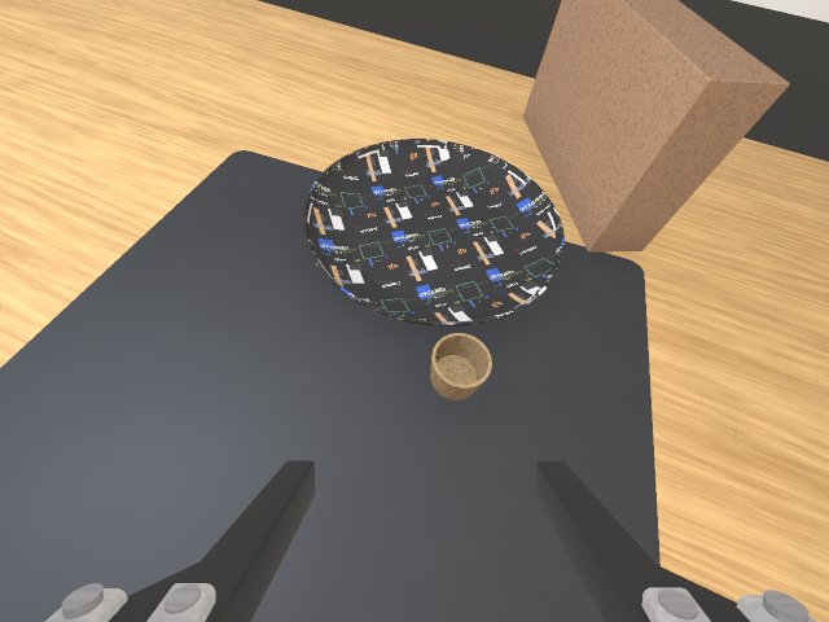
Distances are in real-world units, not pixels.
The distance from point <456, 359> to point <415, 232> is 133 mm.
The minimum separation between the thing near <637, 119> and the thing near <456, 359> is 173 mm.
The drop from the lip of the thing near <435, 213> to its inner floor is 22 mm.
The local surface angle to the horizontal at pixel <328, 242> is 26°.
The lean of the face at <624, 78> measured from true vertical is 0°.
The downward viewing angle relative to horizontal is 56°.
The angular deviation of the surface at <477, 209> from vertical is 90°.
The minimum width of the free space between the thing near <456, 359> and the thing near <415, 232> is 9 mm.
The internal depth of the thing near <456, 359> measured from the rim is 26 mm.
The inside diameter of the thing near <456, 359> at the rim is 36 mm.
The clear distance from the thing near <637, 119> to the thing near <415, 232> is 33 mm.
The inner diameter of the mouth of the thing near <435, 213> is 228 mm.
